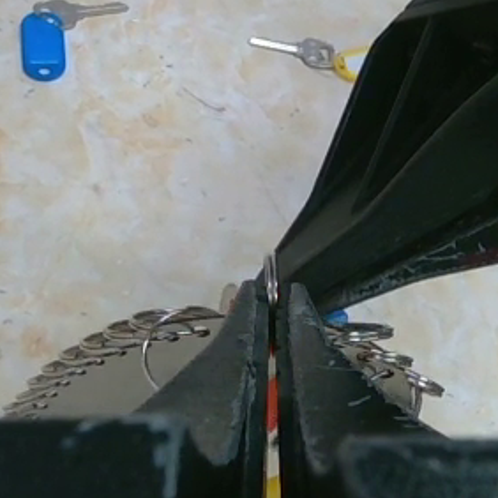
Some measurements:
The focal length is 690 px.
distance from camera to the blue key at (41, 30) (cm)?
37.0 cm
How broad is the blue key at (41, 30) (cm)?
2.2 cm
